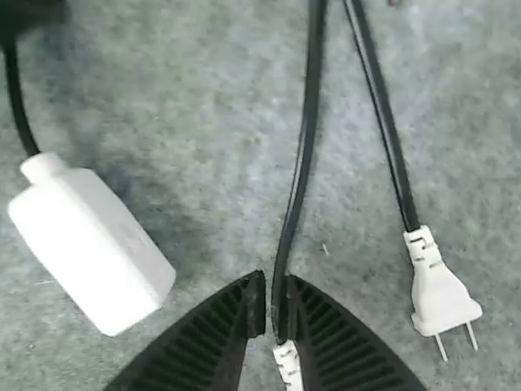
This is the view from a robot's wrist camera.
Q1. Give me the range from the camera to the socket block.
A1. About 12.2 centimeters from the camera.

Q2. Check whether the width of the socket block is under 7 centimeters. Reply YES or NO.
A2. YES

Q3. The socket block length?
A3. 5.9 centimeters.

